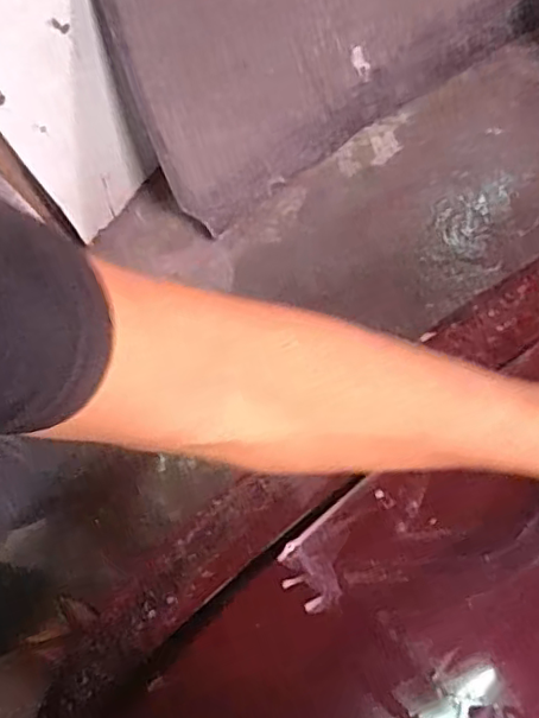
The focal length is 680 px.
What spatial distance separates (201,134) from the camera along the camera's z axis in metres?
1.291

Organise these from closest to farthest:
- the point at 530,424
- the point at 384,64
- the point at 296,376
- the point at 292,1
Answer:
the point at 296,376 → the point at 530,424 → the point at 292,1 → the point at 384,64

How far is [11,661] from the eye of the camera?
1182 millimetres

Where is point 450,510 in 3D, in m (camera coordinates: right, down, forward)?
(0.131, 0.110, 0.480)

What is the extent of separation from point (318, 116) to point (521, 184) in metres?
0.434

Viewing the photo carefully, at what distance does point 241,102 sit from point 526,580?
1.098 metres

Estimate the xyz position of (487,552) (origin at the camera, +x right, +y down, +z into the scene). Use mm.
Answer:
(149, 133, 453)

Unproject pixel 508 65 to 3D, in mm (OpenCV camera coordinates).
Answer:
(487, -590, 1412)

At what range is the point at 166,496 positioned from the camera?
1.306 metres

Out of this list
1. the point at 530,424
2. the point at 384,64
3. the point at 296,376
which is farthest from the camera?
the point at 384,64

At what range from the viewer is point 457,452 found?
0.352 meters

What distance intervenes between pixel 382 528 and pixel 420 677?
105mm

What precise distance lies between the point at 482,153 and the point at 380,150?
209 mm

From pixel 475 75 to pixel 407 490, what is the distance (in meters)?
1.190

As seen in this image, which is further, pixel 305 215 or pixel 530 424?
pixel 305 215

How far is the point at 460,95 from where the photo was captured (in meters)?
1.429

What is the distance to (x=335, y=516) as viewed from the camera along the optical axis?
0.513 meters

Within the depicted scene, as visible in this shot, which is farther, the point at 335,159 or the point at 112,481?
the point at 335,159

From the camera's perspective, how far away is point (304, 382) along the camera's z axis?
0.984ft

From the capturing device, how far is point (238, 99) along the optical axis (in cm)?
130.3

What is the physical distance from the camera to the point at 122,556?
126.7 centimetres

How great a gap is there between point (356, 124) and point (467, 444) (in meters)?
1.219

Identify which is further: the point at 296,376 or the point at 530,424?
the point at 530,424
